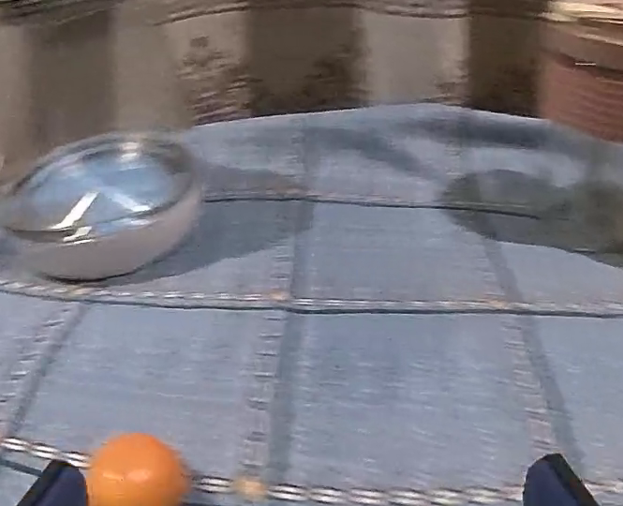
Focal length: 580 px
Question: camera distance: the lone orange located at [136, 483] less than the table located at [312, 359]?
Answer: yes

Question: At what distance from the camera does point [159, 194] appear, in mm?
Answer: 377 mm

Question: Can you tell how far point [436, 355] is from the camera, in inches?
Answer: 11.2 in

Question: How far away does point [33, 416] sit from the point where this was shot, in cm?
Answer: 24.2 cm

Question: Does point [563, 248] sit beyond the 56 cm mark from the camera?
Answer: no

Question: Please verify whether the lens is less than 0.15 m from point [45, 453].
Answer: no

